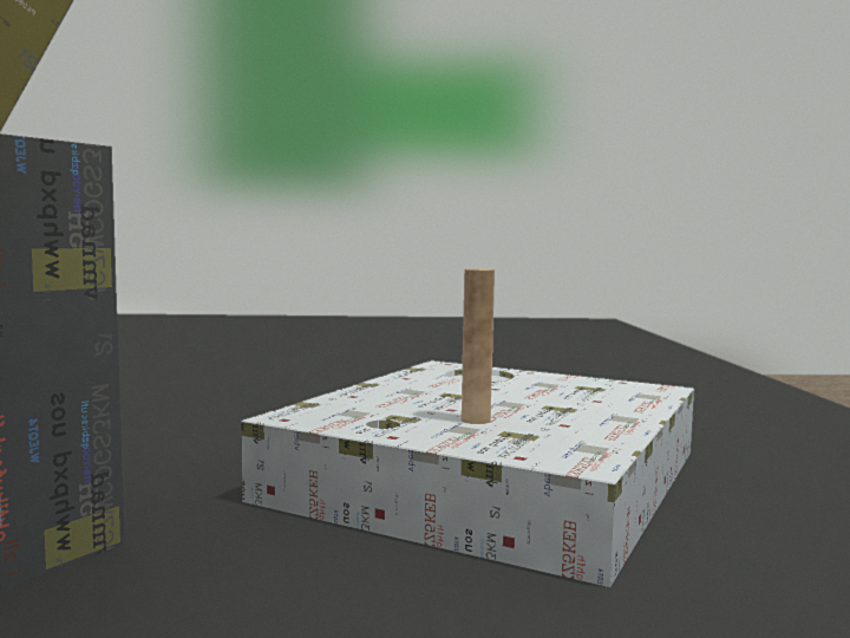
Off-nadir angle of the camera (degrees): 83
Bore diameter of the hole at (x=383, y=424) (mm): 15
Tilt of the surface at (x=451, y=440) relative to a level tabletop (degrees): 0
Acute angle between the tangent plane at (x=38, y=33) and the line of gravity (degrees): 0
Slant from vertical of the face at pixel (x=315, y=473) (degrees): 0
